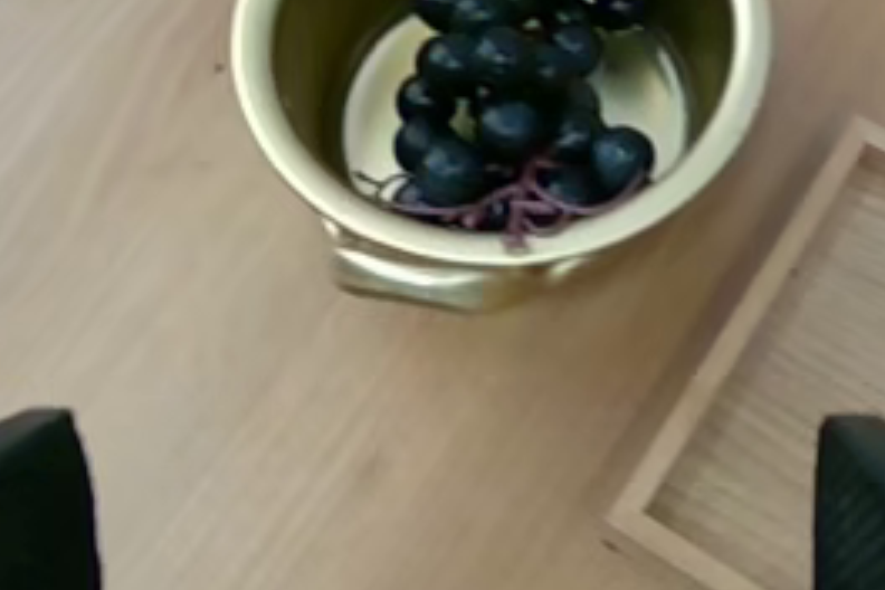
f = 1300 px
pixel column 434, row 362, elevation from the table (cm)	0
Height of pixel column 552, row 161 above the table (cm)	5
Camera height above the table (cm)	40
